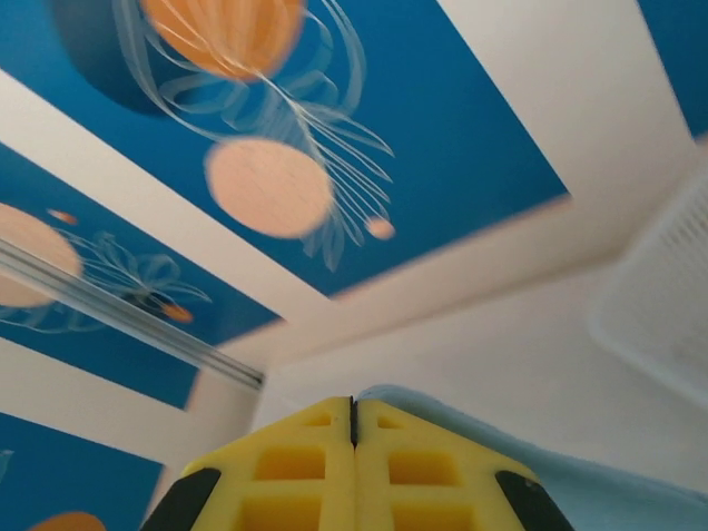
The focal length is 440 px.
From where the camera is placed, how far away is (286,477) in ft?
0.235

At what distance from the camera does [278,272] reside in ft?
2.381

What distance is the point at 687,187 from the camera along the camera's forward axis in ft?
1.563

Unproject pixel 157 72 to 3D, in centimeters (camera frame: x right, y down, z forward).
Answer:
(-21.2, -20.8, 46.7)

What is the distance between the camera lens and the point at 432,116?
46.7 centimetres

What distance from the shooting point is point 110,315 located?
2.860 feet

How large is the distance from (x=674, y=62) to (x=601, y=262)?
0.271m

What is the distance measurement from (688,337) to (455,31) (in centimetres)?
38.3

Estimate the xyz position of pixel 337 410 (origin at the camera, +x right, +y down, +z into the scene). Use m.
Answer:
(-0.003, 0.028, 0.083)

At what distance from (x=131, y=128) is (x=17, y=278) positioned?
467 millimetres

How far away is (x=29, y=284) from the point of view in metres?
0.796

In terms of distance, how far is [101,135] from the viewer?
0.545m

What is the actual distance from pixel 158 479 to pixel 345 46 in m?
0.839

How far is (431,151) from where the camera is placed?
19.78 inches

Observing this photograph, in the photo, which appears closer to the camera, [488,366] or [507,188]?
[507,188]

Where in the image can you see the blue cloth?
(519, 445)

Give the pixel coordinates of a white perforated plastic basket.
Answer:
(664, 298)

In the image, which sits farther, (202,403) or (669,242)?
(202,403)

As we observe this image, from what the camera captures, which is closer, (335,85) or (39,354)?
(335,85)
